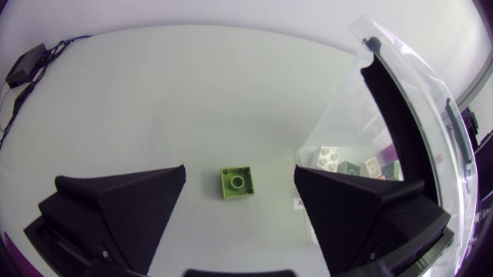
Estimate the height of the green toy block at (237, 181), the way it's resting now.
2.6 centimetres.
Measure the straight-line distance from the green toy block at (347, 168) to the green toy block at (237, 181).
14.3 centimetres.
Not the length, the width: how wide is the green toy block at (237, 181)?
3.1 centimetres.
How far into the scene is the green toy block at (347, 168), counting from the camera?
19.0 centimetres.
